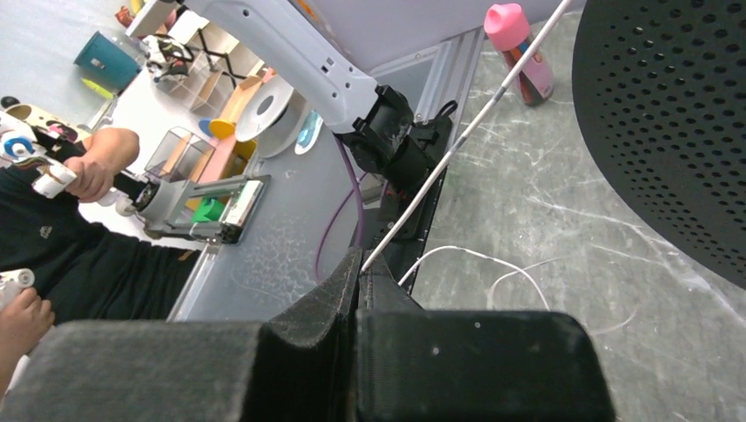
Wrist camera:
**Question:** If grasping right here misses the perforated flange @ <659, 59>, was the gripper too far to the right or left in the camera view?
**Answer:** left

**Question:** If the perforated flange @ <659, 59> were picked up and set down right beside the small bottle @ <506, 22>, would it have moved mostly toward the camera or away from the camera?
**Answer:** away from the camera

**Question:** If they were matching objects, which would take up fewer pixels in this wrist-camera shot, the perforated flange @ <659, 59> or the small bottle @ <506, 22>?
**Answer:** the small bottle

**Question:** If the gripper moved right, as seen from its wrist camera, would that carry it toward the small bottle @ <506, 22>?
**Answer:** yes

